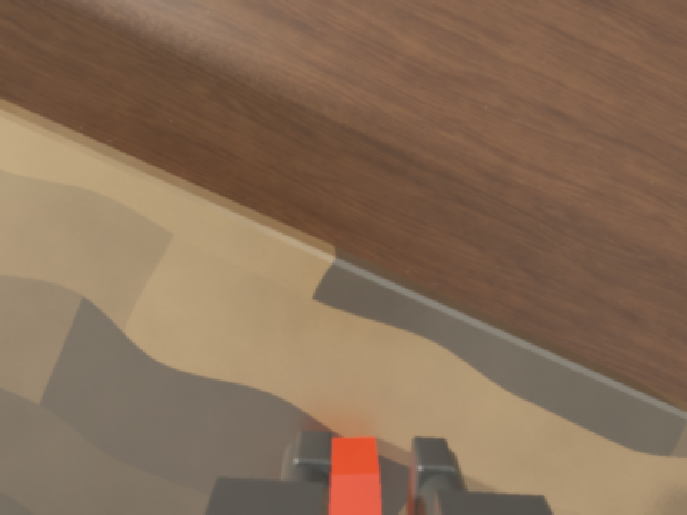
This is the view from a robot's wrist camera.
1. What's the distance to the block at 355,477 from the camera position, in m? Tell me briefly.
Seen from the camera, the block at 355,477 lies at a depth of 0.203 m.
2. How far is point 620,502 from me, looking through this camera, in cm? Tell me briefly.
The distance between the lens and point 620,502 is 23.3 cm.
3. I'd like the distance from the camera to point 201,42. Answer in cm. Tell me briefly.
The camera is separated from point 201,42 by 110.5 cm.
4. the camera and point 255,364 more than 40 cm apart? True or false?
false
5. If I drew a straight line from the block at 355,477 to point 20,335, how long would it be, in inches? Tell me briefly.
The real-world distance between the block at 355,477 and point 20,335 is approximately 4.9 in.
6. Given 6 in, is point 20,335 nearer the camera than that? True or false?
false
